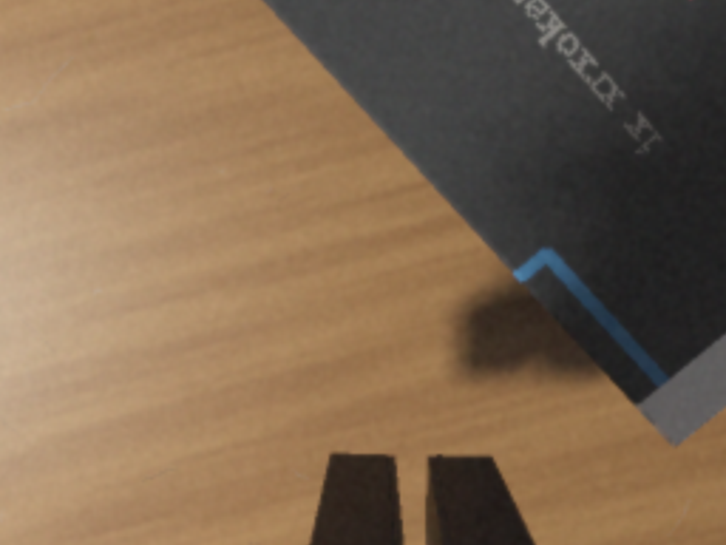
please estimate depth for the surface at (347, 410)
[A] 33.2 cm
[B] 7.6 cm
[C] 15.9 cm
[D] 69.5 cm
C
Measure the surface at (35, 49) to the surface at (92, 214), straight line.
[A] 3.0 cm
[B] 6.3 cm
A
how far is it the surface at (435, 350) to the surface at (347, 410)
Measure in centimetres.
1.9 cm.
the depth at the surface at (435, 350)?
[A] 15.5 cm
[B] 9.3 cm
A
